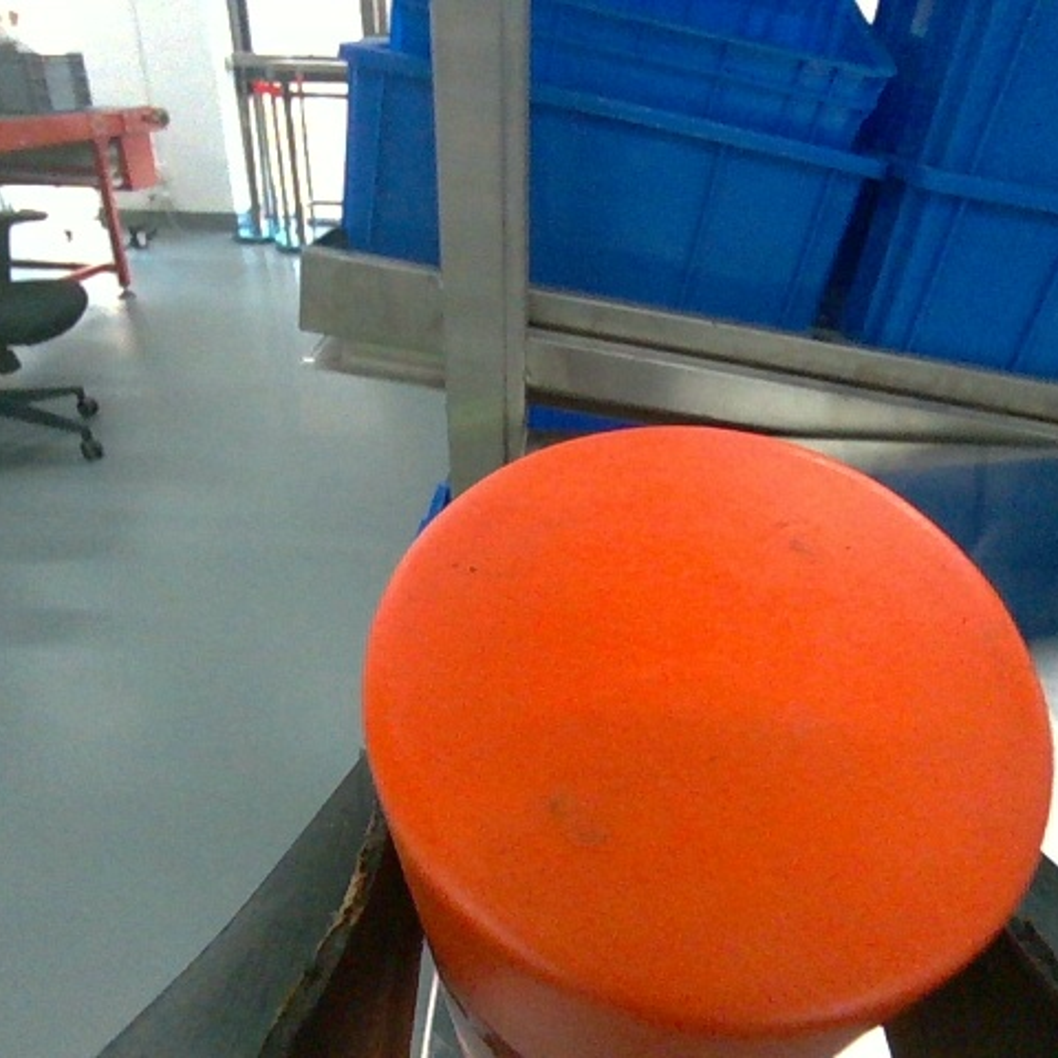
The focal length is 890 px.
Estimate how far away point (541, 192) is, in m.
0.783
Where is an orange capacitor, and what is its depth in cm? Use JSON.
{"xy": [710, 728], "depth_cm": 6.0}
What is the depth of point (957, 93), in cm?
69.0
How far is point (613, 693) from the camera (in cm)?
6.1
